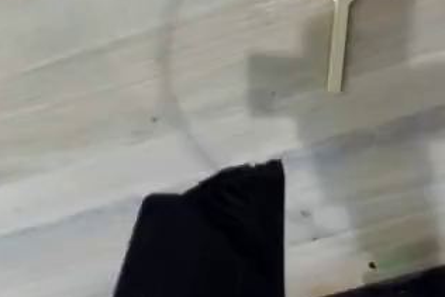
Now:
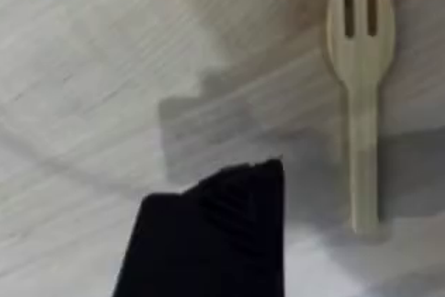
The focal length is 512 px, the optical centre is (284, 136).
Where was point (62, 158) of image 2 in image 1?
[192, 16]
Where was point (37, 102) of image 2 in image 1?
out of view
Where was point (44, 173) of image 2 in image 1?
[181, 23]
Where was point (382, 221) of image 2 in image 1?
[344, 88]
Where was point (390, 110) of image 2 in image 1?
[354, 23]
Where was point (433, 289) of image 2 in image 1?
[367, 144]
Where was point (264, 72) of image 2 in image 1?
out of view
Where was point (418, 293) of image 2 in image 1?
[358, 146]
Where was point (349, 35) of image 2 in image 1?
out of view
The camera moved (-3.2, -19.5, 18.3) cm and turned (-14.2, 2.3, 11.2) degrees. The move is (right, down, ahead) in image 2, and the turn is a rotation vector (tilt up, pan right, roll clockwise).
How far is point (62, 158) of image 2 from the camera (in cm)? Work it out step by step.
In image 1: (192, 16)
Lens distortion: small
Corrected for the turn = (192, 16) rotated by (14.2, -2.3, -11.2) degrees = (124, -105)
Parallax in y = -105 - 158 = -263 px
Pixels from centre = -105 - 136 = -241 px
Depth = (focal length * move down - pixels from centre * move ahead) / parallax = (512 * (-19.5) - (-241) * 18.3) / (-263) = (-9984 - (-4410.3)) / (-263) = -5573.7 / (-263) = 21.2 cm
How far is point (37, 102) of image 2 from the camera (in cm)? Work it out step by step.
In image 1: out of view, so can't triangulate
Depth ~ 20.0 cm
